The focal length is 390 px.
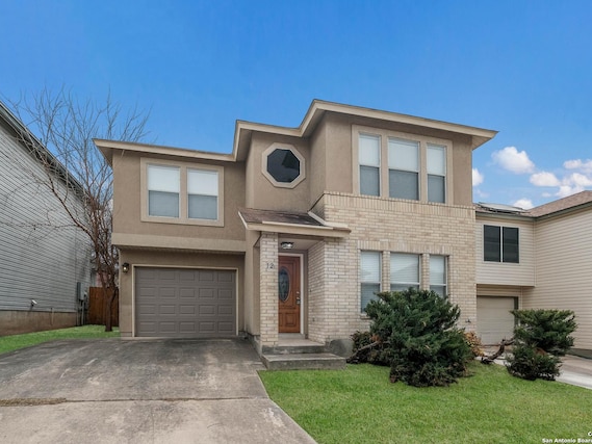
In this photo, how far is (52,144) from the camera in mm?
14201

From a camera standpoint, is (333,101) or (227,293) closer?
(333,101)

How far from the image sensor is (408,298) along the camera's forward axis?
7497 mm

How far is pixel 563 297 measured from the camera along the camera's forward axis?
12722mm

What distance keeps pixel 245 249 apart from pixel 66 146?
8.30m

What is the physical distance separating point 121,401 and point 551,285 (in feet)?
44.2

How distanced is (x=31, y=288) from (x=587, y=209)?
756 inches

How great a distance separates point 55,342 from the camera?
10.1m

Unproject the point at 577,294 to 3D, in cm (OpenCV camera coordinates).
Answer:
(887, 229, 1229)

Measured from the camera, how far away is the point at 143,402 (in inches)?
204

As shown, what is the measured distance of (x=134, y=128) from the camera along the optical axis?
15.8 m

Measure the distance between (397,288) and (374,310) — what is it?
1.61 metres

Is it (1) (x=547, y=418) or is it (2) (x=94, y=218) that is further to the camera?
(2) (x=94, y=218)

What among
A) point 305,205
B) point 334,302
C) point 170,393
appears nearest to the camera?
point 170,393

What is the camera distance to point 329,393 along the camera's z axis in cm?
586

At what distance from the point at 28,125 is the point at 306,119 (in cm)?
1022

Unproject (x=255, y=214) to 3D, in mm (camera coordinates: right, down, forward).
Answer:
(-946, -171, 9179)

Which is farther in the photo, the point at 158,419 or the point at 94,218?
the point at 94,218

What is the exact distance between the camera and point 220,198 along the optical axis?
1163 cm

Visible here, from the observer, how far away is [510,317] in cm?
1382

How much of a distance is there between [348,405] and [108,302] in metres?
11.2

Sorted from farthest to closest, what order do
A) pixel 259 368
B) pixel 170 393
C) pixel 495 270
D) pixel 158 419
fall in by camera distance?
pixel 495 270
pixel 259 368
pixel 170 393
pixel 158 419

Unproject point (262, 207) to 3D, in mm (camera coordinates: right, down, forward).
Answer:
(-851, -374, 10069)
